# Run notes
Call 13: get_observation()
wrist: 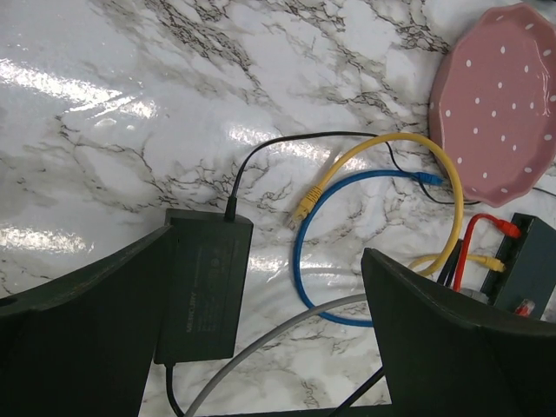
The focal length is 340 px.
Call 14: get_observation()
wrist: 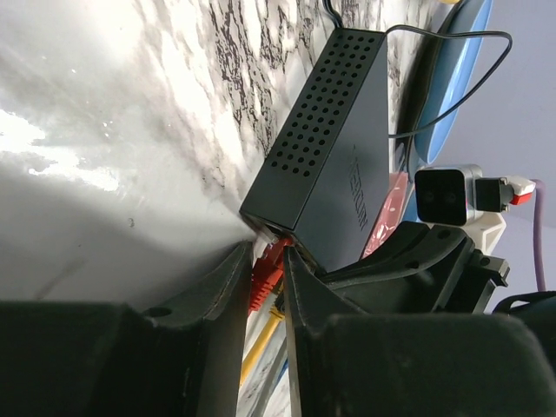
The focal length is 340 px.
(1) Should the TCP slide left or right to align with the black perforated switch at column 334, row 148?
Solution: right
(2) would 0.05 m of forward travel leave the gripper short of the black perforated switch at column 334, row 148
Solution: no
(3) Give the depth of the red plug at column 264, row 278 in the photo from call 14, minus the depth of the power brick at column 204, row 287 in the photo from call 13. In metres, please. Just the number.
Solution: -0.085
